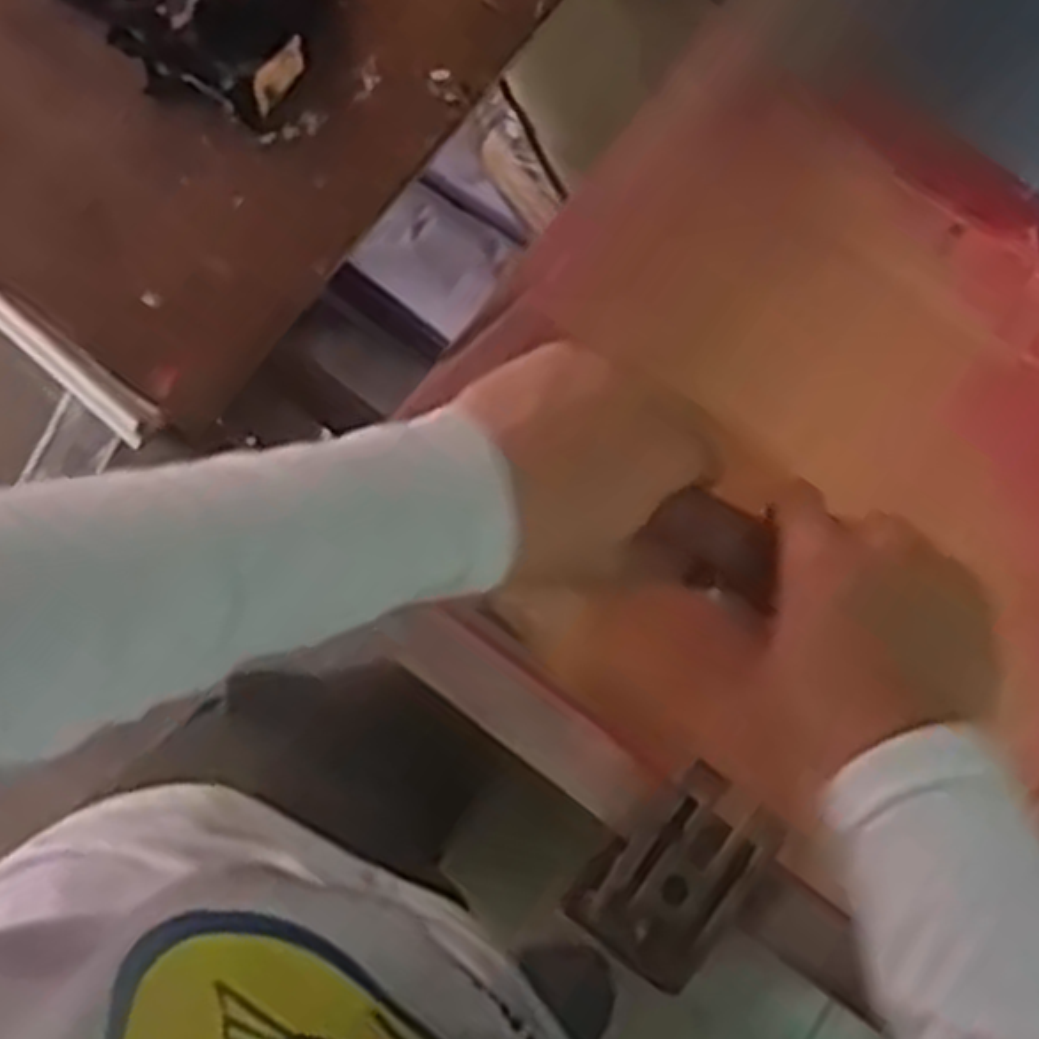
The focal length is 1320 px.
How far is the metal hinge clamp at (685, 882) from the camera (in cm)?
55.8
